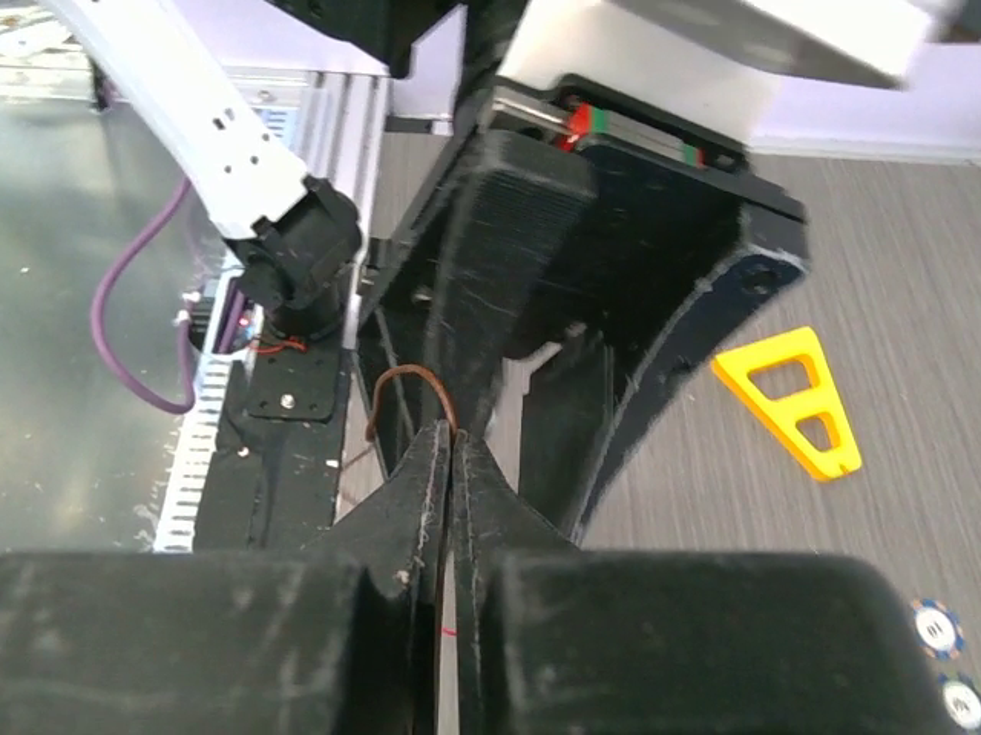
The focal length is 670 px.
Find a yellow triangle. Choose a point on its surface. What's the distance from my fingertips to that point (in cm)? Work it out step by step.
Where the fingertips would meet: at (449, 444), depth ≈ 14.9 cm
Yellow triangle: at (787, 348), depth ≈ 56.9 cm
Forward = object depth - fingertip depth = 56.9 - 14.9 = 42.0 cm
Right of the fingertips ≈ 28.2 cm
Down from the fingertips ≈ -3.5 cm
Total distance = √(forward² + right² + down²) = √(42.0² + 28.2² + (-3.5)²) = 50.7 cm
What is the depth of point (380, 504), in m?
0.098
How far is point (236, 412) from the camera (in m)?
0.535
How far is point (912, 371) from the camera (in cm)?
58.0
